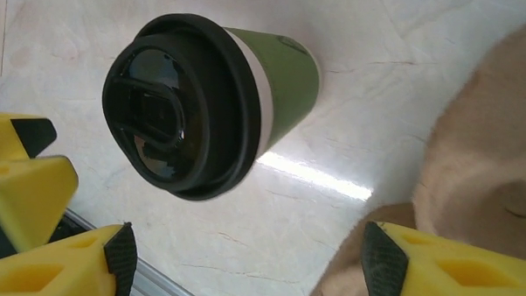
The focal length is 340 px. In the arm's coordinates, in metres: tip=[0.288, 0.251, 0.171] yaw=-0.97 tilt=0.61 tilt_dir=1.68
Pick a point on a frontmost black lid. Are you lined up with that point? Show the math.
Frontmost black lid: pixel (173, 108)
Going straight down, the gripper lands at: (373, 125)
Offset right in the picture ≈ -0.058 m
Offset up in the picture ≈ 0.027 m
Picture right, in the arm's axes = (cos(yaw), sin(yaw)) = (cos(-0.97), sin(-0.97)) = (0.565, -0.825)
Picture up, in the arm's axes = (-sin(yaw), cos(yaw)) = (0.825, 0.565)
Move = offset right × picture right + offset up × picture up = -0.058 × (0.565, -0.825) + 0.027 × (0.825, 0.565) = (-0.010, 0.063) m
Target = tip + move = (0.288, 0.251) + (-0.010, 0.063) = (0.278, 0.314) m
Length of the move = √((-0.010)² + 0.063²) = 0.064 m
Lined up (within 0.02 m)? 0.064 ≥ 0.02, so no
